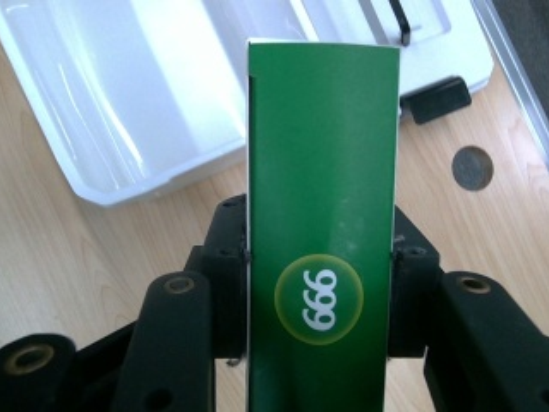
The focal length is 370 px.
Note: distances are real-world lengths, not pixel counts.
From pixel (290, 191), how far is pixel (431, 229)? 35.1 centimeters
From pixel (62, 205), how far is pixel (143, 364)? 33.1 centimeters
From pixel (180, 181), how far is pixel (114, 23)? 18.4 centimeters
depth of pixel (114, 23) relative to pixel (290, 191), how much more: 27.2 centimeters
